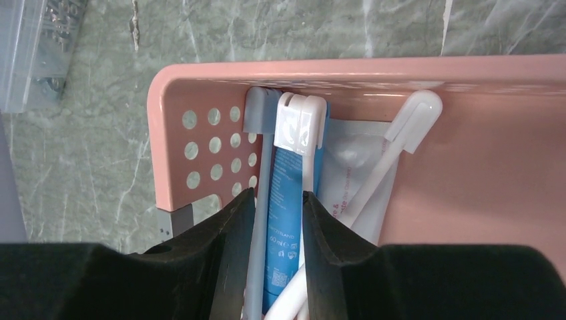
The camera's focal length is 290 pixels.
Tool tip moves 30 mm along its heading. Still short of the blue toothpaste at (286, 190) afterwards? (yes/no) no
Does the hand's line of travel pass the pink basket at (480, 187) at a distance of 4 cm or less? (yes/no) no
